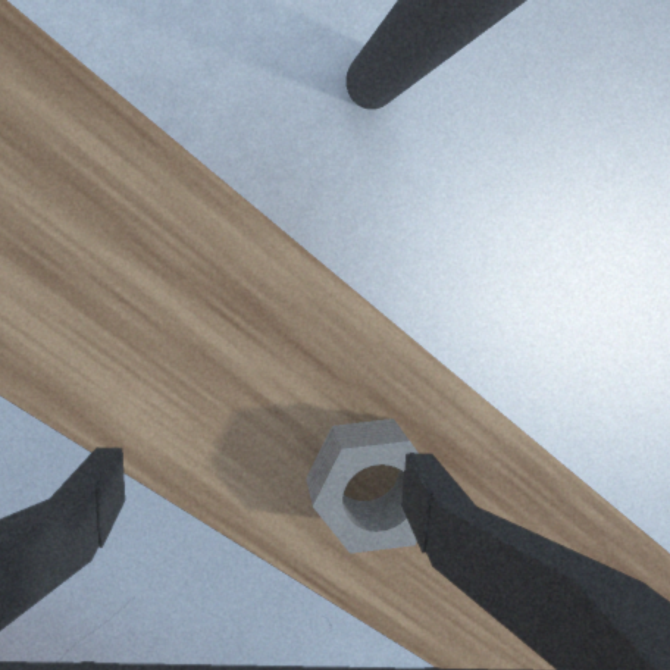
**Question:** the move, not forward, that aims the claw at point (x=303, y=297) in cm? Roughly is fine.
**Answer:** Right: 1 cm; up: 3 cm.

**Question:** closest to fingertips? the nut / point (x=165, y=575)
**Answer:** The nut.

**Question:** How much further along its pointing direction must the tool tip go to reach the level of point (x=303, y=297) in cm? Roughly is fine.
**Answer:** Around 7 cm.

